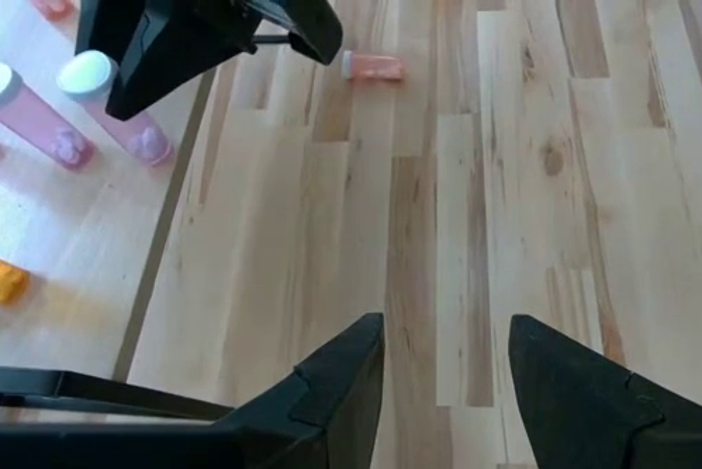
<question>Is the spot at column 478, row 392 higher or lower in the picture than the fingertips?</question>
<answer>Lower.</answer>
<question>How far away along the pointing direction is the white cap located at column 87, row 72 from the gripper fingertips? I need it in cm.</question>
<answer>14.5cm.</answer>
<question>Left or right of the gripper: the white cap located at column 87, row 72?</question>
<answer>Left.</answer>
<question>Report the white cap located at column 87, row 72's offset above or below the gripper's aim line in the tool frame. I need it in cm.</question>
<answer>Up by 6.5cm.</answer>
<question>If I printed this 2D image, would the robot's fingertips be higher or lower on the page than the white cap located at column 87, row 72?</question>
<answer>Lower.</answer>
